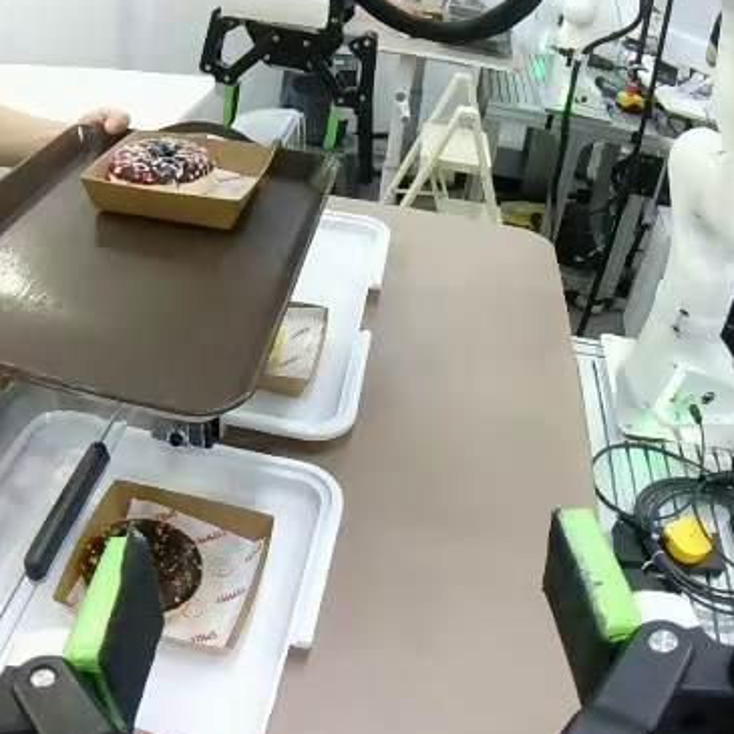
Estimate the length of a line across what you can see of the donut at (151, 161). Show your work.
Physical size ≈ 9.1 cm
Opposite edges: (112, 156), (214, 168)
Size in the image = sqrt((214 - 112)^2 + (168 - 156)^2) = 103 px
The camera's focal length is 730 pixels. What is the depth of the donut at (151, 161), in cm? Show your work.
Distance from the camera = focal length * physical size / size in the image = 730 * 9.1 / 103 = 64.5 cm
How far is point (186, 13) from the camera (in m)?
2.971
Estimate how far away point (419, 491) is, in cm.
65.8
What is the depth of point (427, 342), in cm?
84.5
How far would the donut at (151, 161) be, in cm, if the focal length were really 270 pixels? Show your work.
Distance from the camera = focal length * physical size / size in the image = 270 * 9.1 / 103 = 23.9 cm
